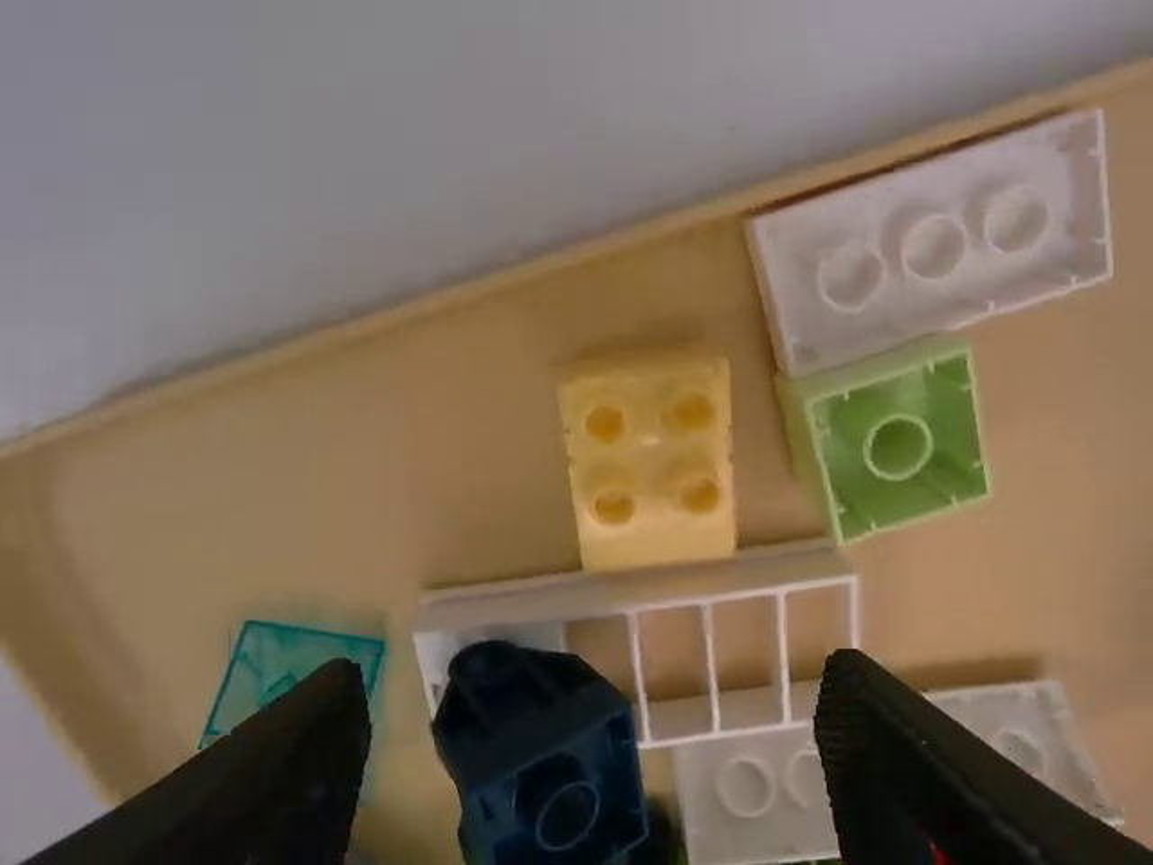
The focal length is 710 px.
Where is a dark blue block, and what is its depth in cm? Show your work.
Location: (550, 757)
Endpoints: (438, 752), (636, 752)
Size in pixels = 636 − 438 = 198 px
Real size ≈ 3.7 cm
Depth = focal length × real size / size in pixels = 710 × 3.7 / 198 = 13.3 cm
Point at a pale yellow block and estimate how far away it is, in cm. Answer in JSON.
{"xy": [653, 460], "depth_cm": 13.8}
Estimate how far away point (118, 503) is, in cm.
15.7
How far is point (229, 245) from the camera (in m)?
0.142
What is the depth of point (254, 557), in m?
0.163
